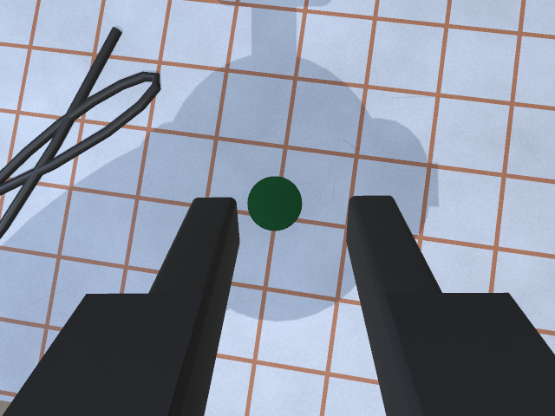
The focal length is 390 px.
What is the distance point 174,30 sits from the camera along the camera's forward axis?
0.494 feet

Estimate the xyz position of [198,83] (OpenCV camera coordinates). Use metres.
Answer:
(-0.030, -0.047, 0.149)

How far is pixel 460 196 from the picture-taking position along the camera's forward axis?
0.140m

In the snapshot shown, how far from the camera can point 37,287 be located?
0.483ft

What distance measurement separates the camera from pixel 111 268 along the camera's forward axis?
146 mm

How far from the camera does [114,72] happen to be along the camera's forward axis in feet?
0.495

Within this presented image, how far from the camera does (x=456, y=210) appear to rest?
0.140 m

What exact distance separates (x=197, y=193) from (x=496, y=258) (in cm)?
10.9

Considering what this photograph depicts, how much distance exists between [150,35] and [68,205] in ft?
0.237

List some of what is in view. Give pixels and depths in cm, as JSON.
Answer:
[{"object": "coin", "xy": [274, 203], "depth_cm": 14.2}]

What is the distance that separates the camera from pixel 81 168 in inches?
5.87

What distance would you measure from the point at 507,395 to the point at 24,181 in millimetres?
161

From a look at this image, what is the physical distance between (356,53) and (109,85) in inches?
3.72

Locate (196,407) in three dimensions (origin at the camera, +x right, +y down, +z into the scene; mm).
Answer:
(-14, 33, 66)

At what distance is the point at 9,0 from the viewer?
155mm
